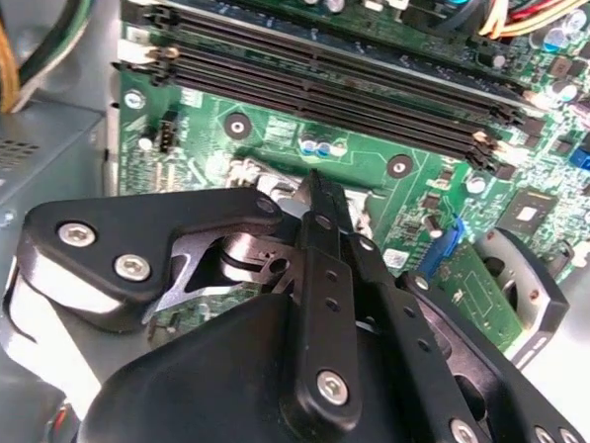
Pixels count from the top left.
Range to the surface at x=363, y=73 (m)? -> 0.150
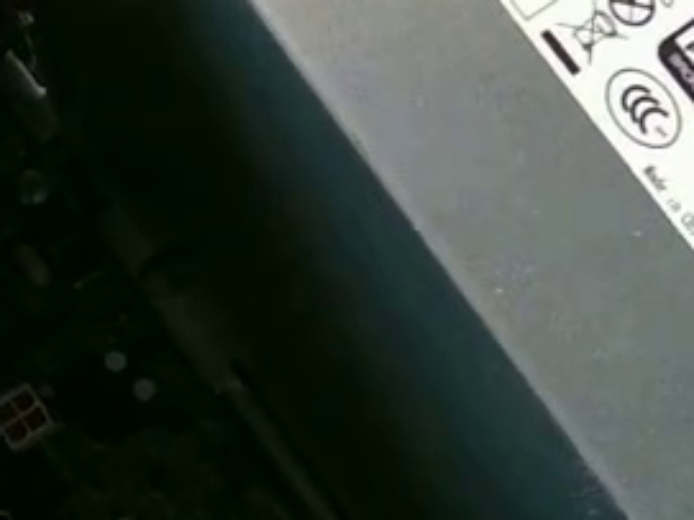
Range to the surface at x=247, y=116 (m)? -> 0.109
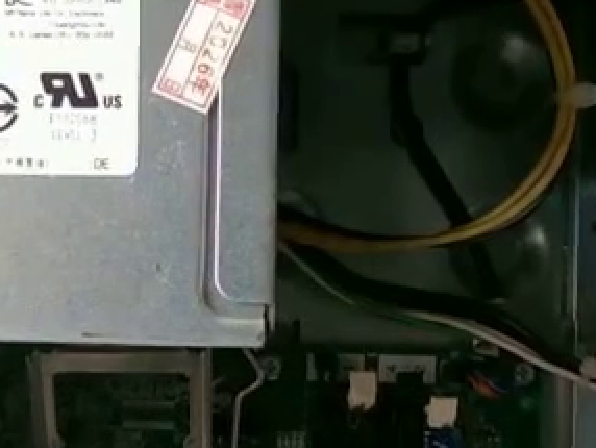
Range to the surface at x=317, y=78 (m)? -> 0.254
